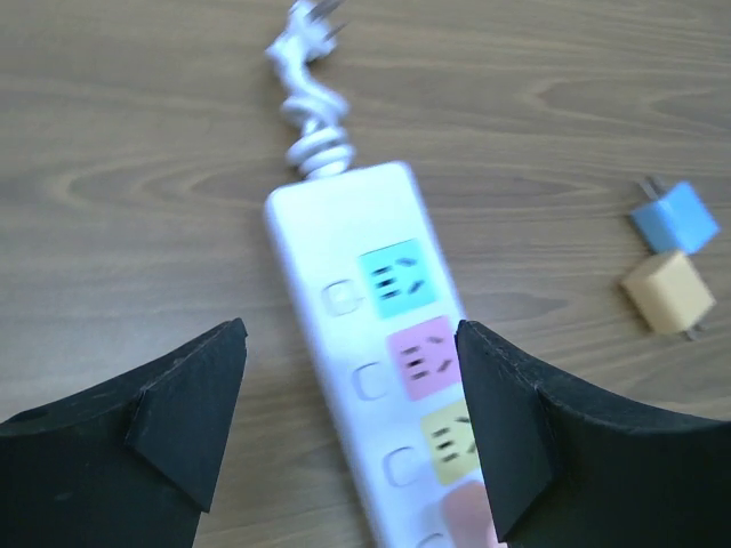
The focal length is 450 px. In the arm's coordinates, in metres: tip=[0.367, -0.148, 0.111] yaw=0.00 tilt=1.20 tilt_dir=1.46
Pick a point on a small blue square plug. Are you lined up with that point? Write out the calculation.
Small blue square plug: at (676, 222)
Spot straight below the gripper: (316, 354)
Offset right in the picture ≈ 0.240 m
Offset up in the picture ≈ 0.096 m
Picture right, in the arm's axes = (cos(yaw), sin(yaw)) = (cos(0.00), sin(0.00)) = (1.000, 0.000)
Picture up, in the arm's axes = (-sin(yaw), cos(yaw)) = (0.000, 1.000)
Move = offset right * picture right + offset up * picture up = 0.240 * (1.000, 0.000) + 0.096 * (0.000, 1.000) = (0.240, 0.096) m
Target = tip + move = (0.367, -0.148) + (0.240, 0.096) = (0.607, -0.052) m
Distance to move = sqrt(0.240^2 + 0.096^2) = 0.258 m
Lined up (within 0.02 m)? 0.258 >= 0.02, so no
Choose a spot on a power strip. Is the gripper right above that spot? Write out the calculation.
Power strip: at (371, 288)
Spot straight below the gripper: (316, 354)
Offset right in the picture ≈ 0.025 m
Offset up in the picture ≈ 0.032 m
Picture right, in the arm's axes = (cos(yaw), sin(yaw)) = (cos(0.00), sin(0.00)) = (1.000, 0.000)
Picture up, in the arm's axes = (-sin(yaw), cos(yaw)) = (0.000, 1.000)
Move = offset right * picture right + offset up * picture up = 0.025 * (1.000, 0.000) + 0.032 * (0.000, 1.000) = (0.025, 0.032) m
Target = tip + move = (0.367, -0.148) + (0.025, 0.032) = (0.392, -0.116) m
Distance to move = sqrt(0.025^2 + 0.032^2) = 0.041 m
Lined up (within 0.02 m)? 0.041 >= 0.02, so no
